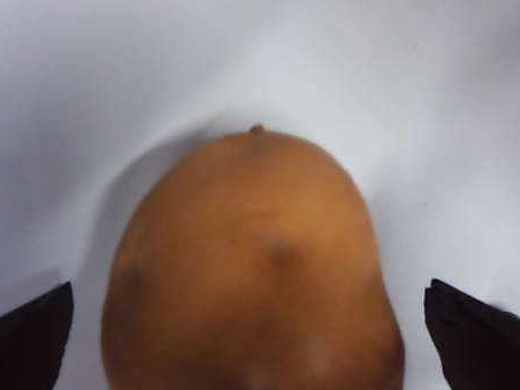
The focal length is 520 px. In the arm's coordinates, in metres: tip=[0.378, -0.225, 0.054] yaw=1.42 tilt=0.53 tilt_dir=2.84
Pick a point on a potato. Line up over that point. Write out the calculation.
Potato: at (254, 308)
Spot straight below the gripper: (251, 299)
Gap right in the picture: about -0.002 m
Gap up in the picture: about 0.000 m
Picture right, in the arm's axes = (cos(yaw), sin(yaw)) = (cos(1.42), sin(1.42)) = (0.150, 0.989)
Picture up, in the arm's axes = (-sin(yaw), cos(yaw)) = (-0.989, 0.150)
Move = gap right * picture right + gap up * picture up = -0.002 * (0.150, 0.989) + 0.000 * (-0.989, 0.150) = (0.000, -0.002) m
New position = tip + move = (0.378, -0.225) + (0.000, -0.002) = (0.378, -0.227) m
Length of the move = sqrt(0.000^2 + (-0.002)^2) = 0.002 m
Lined up to begin with (within 0.02 m)? 0.002 < 0.02, so yes
